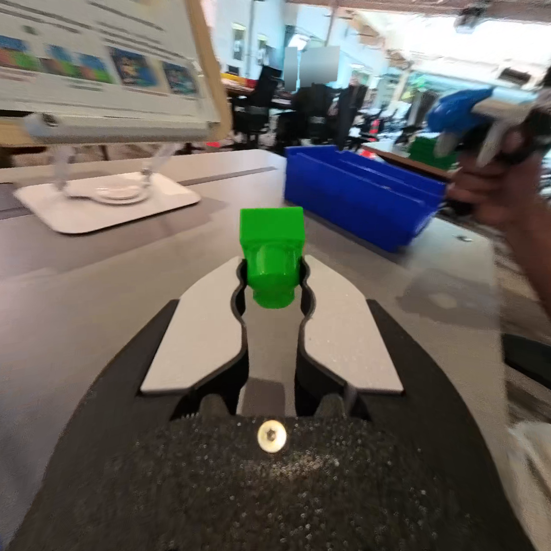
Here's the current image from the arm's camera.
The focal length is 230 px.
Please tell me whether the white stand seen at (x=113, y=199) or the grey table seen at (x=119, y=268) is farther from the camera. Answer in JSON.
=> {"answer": "white stand"}
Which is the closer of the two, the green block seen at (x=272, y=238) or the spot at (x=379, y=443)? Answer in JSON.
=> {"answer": "spot at (x=379, y=443)"}
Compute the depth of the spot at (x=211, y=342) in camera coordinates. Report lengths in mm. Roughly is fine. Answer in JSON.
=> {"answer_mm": 75}
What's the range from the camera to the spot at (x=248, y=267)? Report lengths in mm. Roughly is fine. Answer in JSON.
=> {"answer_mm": 113}
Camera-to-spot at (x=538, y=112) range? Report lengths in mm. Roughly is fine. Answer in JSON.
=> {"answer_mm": 234}
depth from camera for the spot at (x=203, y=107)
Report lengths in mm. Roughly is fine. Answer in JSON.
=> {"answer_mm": 352}
